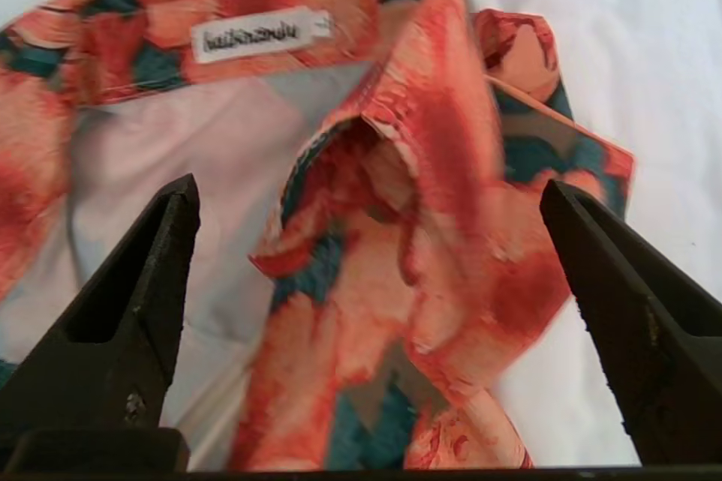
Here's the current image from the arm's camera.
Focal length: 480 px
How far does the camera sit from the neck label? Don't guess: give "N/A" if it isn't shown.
About 20.5 cm.
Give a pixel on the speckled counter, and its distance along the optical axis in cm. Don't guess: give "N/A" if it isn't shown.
N/A
